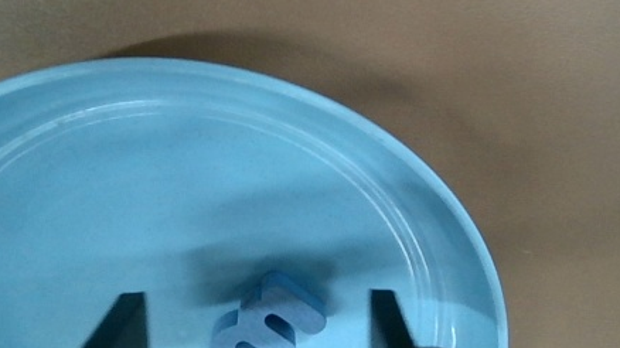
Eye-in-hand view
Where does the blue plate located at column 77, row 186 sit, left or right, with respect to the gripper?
left
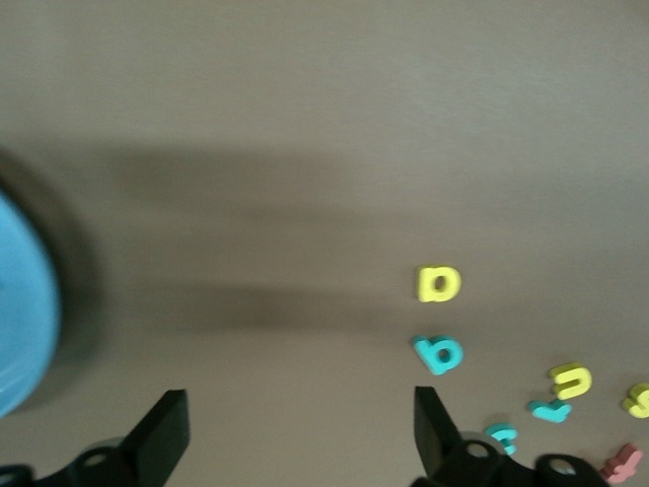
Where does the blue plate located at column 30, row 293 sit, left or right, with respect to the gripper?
left
